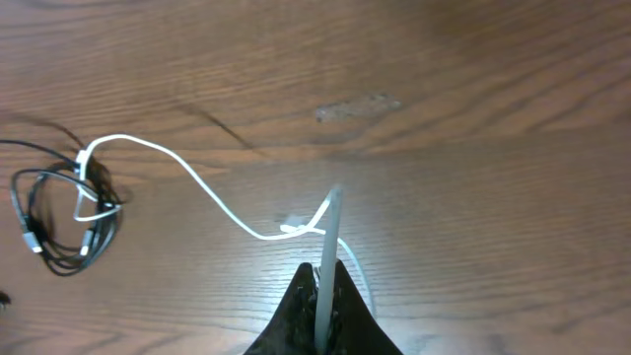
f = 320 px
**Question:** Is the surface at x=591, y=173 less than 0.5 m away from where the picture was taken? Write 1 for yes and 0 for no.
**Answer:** 1

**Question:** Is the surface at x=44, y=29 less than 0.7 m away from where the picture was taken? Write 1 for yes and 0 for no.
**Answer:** 1

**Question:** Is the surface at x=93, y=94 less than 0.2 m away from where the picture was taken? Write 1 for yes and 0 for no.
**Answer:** 0

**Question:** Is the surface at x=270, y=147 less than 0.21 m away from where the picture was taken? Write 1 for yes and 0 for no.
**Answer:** 0

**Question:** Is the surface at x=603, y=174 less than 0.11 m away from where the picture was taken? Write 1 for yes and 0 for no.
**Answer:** 0

